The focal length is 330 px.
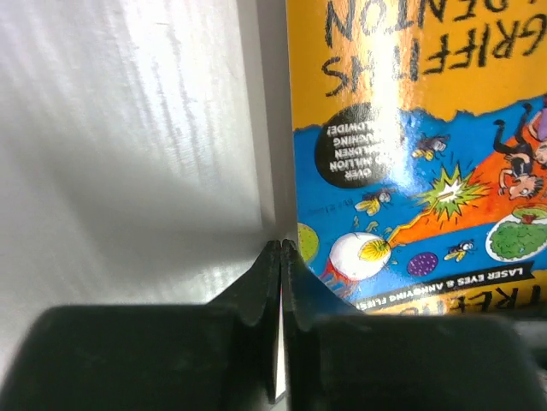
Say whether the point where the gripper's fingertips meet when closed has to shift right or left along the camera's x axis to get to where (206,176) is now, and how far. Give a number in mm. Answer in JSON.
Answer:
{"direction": "left", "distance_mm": 25}

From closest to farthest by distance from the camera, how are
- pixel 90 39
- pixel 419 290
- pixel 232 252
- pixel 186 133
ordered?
pixel 90 39 < pixel 186 133 < pixel 232 252 < pixel 419 290

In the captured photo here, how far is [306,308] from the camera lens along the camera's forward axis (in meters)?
0.076

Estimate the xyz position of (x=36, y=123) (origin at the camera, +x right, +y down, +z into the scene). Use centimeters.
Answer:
(-5.6, -1.9, 7.6)

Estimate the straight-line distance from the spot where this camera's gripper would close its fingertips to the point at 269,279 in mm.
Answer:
52

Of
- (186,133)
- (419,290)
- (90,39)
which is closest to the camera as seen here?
(90,39)

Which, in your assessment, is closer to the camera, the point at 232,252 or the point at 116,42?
the point at 116,42

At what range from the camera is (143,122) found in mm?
91

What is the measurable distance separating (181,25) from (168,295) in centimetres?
9.1

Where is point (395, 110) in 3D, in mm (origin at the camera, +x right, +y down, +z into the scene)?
(41, -33, 115)

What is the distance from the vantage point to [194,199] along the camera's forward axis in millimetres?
114

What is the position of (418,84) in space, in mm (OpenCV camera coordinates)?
(47, -41, 112)

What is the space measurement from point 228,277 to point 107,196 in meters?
0.065

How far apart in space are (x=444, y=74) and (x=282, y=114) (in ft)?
0.184

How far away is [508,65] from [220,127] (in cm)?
10.0

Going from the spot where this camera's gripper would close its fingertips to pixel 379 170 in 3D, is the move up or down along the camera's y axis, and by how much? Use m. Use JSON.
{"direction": "up", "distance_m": 0.032}

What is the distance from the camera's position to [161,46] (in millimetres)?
86

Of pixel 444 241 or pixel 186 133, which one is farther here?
pixel 444 241

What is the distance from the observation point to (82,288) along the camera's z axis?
0.101 metres

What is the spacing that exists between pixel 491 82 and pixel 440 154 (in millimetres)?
29

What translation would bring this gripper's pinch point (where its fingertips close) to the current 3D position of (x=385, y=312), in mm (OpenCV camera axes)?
(54, 35, 20)

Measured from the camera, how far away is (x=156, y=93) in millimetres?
90

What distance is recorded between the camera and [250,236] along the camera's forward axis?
14.0 centimetres

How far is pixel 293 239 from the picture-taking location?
0.147 meters

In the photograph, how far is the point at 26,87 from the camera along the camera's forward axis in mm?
72

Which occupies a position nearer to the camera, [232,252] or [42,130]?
[42,130]
